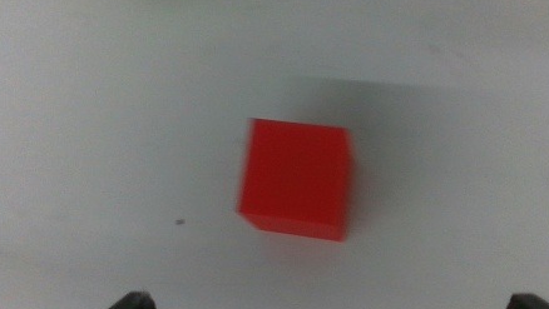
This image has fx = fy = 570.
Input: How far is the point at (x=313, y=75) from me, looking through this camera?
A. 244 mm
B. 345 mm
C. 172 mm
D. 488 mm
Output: B.
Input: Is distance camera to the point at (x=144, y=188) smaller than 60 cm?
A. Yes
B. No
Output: A.
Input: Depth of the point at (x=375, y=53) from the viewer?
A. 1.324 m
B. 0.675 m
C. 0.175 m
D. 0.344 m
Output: D.
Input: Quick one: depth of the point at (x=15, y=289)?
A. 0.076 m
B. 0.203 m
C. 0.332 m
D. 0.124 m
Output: C.
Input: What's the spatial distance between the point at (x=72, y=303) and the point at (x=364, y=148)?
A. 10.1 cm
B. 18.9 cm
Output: B.
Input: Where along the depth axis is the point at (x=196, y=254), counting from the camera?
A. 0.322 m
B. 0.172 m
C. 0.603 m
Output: A.
